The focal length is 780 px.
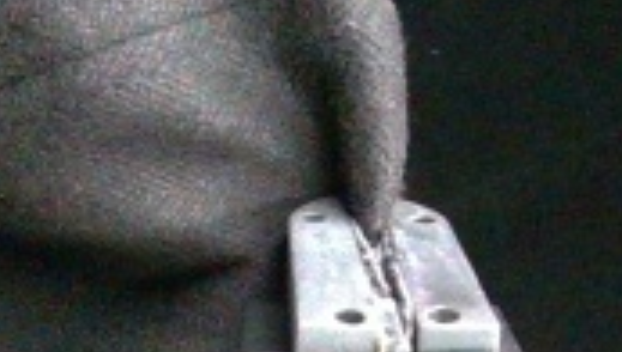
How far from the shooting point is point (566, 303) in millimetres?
1143

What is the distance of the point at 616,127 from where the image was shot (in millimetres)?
1091

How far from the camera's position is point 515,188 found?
3.824ft

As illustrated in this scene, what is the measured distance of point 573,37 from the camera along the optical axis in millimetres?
1110

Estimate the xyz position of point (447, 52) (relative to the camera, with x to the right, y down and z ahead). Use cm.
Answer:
(20.5, -18.5, 119.6)

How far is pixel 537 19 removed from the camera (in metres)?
1.13

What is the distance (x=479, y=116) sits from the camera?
3.877 ft

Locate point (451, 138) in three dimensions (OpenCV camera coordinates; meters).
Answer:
(0.213, -0.056, 1.206)

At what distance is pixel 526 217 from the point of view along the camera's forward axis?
1162mm

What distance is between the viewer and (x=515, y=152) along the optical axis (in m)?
1.16

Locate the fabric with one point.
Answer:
(73, 156)
